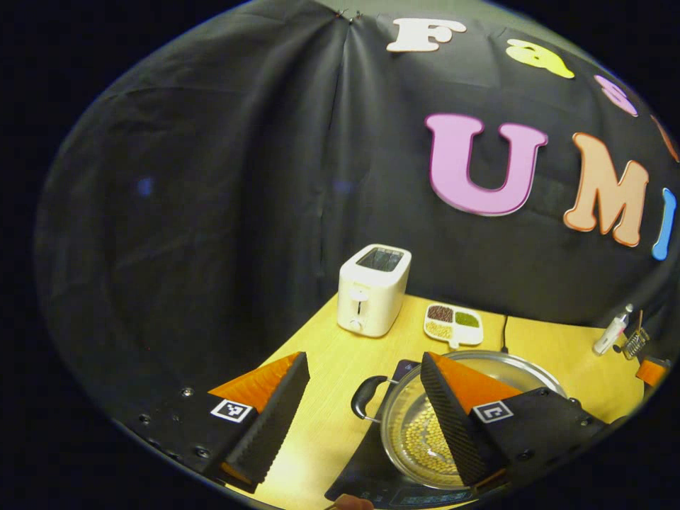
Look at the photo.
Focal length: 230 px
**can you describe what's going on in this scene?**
a black gripper with orange parts is reaching over a pale wooden table, with a metal pan holding small yellowish round pieces below it. a white appliance and a divided dish of small foods sit further back. behind them is a black curtain decorated with colorful letters.

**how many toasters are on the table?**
there's one toaster on the table.

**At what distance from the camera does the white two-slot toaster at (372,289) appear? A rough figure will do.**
41 centimetres

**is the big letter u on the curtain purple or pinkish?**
yes, the u is a pinkish purple.

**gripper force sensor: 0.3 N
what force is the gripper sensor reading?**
0.3 N

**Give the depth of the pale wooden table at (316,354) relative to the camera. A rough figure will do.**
40 centimetres

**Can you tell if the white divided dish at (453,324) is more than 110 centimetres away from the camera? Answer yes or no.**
no

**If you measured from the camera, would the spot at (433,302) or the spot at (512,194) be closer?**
the spot at (512,194)

